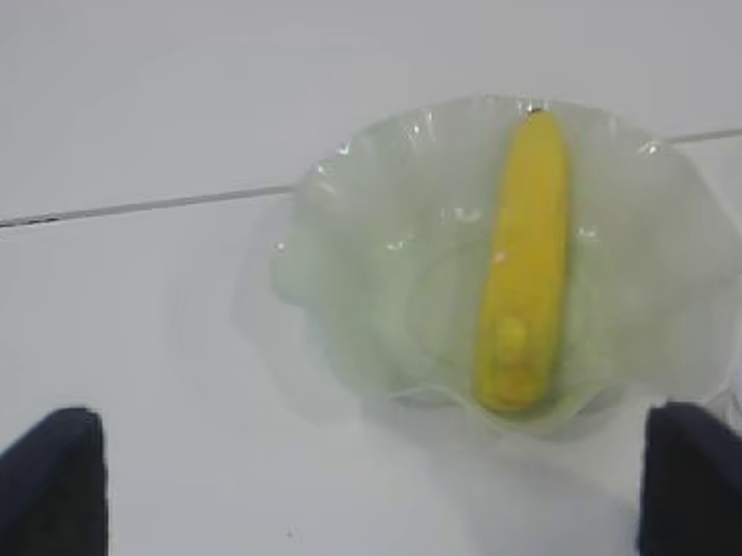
The yellow banana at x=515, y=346: left or right of the hand? right
How far does the hand have to reach forward to get level with the pale green plate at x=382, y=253? ~40.4 centimeters
left or right of the gripper, the pale green plate? right
